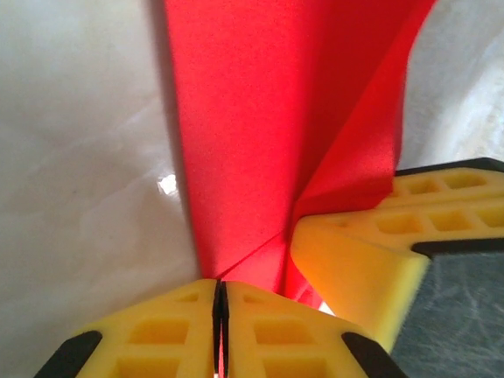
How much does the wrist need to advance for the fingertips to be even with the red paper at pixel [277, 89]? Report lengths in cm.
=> ~1.8 centimetres
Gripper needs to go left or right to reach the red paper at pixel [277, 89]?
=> right
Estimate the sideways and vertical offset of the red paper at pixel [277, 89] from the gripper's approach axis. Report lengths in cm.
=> right: 1.4 centimetres; up: 5.2 centimetres
